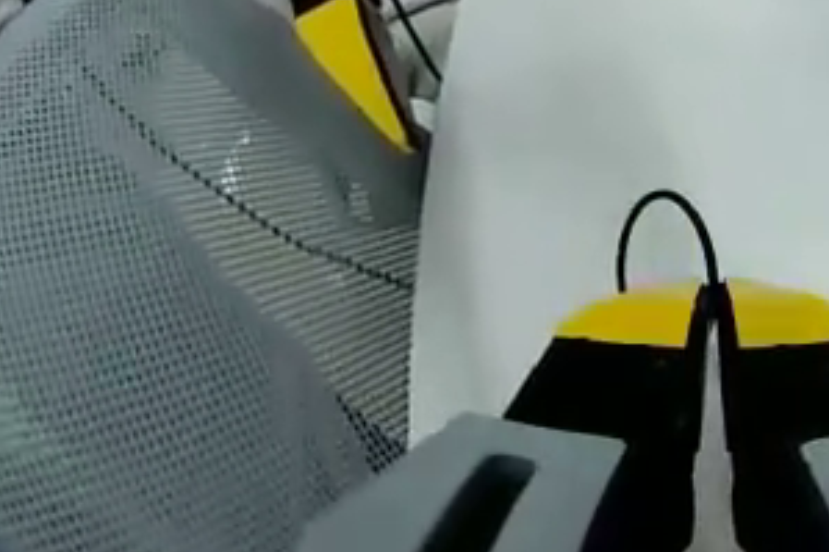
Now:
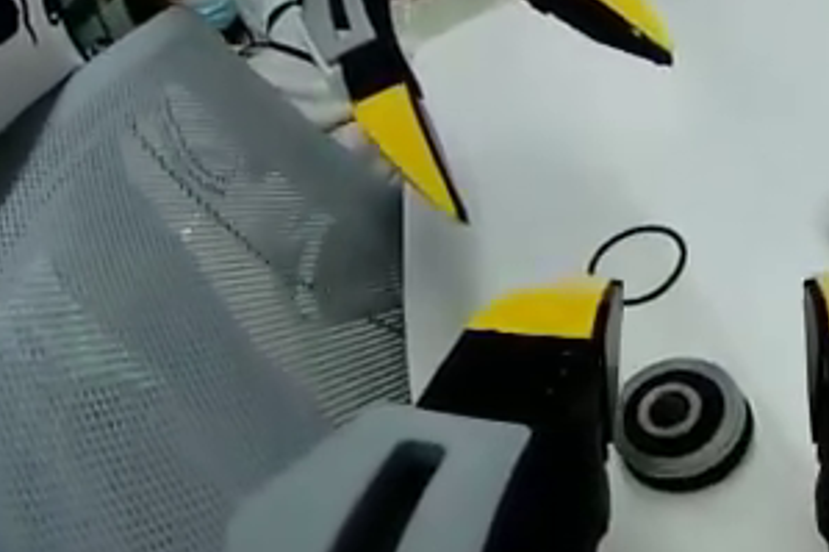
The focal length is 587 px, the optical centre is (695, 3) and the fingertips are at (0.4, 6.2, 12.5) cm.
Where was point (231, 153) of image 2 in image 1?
[197, 86]
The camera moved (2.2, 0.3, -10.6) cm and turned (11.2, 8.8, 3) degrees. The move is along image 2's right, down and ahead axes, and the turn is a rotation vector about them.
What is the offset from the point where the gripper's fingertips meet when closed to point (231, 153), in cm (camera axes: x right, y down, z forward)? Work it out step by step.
Same point in image 1: (197, 86)
Lens distortion: too large to triangulate
Depth by eye ≈ 22.4 cm
Right of the camera ≈ -23.9 cm
Down from the camera ≈ 7.7 cm
Offset = (right, down, depth) - fingertips = (-23.9, 7.7, 22.4) - (0.4, 6.2, 12.5) = (-24.3, 1.5, 9.9) cm
Between the fingers? no
